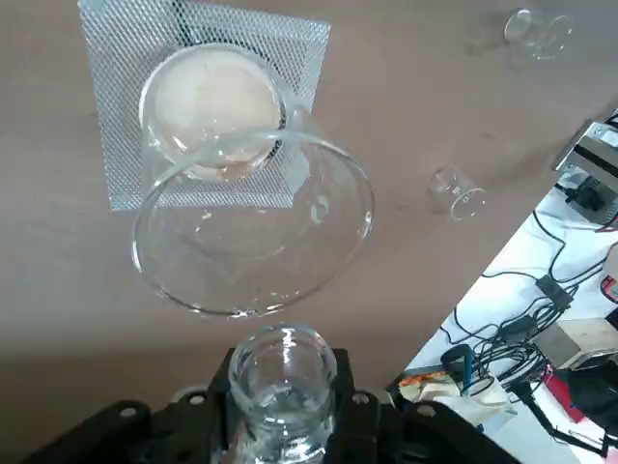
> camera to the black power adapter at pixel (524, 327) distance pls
943 millimeters
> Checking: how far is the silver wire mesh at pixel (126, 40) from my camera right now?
185 millimeters
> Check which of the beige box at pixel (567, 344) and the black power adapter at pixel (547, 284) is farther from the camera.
the beige box
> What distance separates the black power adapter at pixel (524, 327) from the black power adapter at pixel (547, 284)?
166 millimeters
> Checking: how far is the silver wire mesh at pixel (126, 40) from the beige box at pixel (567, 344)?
1182 millimeters
